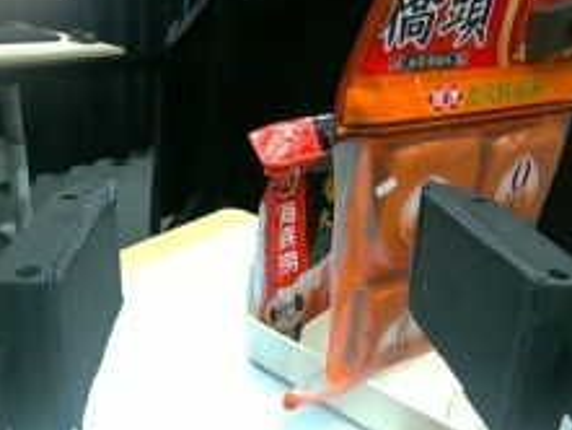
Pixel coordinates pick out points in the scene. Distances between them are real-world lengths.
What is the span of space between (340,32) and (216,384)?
3.698ft

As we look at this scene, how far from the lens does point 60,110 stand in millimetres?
2479

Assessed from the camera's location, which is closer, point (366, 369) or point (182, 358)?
point (366, 369)

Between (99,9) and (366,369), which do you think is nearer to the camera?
(366,369)

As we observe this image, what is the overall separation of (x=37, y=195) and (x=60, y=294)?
248.6 cm

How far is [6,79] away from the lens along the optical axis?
3.807 feet

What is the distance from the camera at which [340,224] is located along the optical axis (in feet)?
0.977

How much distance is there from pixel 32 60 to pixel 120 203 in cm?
118.4

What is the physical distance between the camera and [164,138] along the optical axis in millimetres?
1643

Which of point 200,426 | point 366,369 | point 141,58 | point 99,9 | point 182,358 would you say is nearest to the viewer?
point 366,369

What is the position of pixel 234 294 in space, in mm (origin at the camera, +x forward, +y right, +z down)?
(587, -56, 84)

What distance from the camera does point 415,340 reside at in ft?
1.177

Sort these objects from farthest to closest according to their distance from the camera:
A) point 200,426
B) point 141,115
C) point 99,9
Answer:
1. point 141,115
2. point 99,9
3. point 200,426

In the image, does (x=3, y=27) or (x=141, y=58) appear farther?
(x=3, y=27)

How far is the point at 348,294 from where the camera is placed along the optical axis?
31.5 cm

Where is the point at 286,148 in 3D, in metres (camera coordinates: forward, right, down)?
(0.406, -0.001, -0.047)

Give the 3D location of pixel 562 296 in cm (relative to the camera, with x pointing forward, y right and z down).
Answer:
(7.8, 3.7, 1.1)

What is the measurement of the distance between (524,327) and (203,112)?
1.573m

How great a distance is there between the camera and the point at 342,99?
0.850 ft

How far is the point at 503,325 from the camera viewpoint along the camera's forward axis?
0.084 m

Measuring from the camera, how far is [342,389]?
356 millimetres

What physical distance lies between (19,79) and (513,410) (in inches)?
51.35

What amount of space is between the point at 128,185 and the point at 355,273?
2391 millimetres
